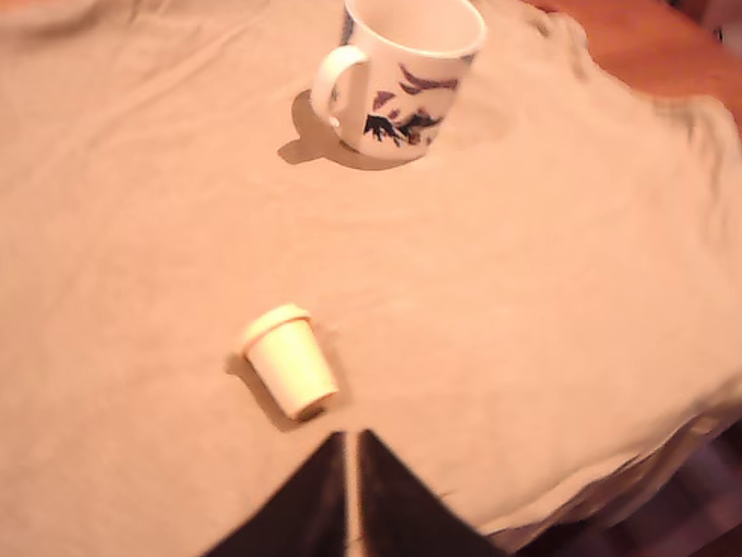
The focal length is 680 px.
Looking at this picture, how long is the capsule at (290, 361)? approximately 4.5 cm
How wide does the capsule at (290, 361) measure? approximately 3.0 cm
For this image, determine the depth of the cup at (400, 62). approximately 36.8 cm
